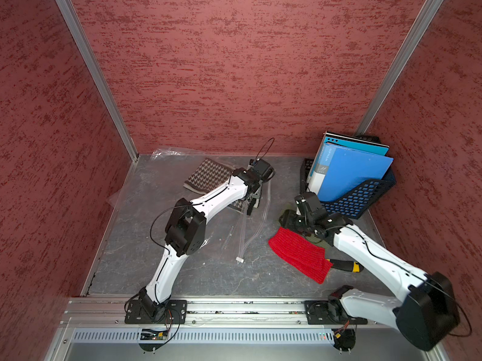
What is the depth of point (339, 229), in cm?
56.1
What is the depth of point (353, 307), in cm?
60.3
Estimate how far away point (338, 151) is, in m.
0.847
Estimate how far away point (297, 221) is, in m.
0.722
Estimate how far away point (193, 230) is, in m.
0.536
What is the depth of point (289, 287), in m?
0.812
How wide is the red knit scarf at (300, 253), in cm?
12.3
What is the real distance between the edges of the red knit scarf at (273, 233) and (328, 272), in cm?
24.4
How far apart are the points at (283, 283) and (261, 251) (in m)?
0.138
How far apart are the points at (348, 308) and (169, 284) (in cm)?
51.6
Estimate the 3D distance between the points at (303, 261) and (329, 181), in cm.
33.8
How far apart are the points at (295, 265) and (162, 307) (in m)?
0.493
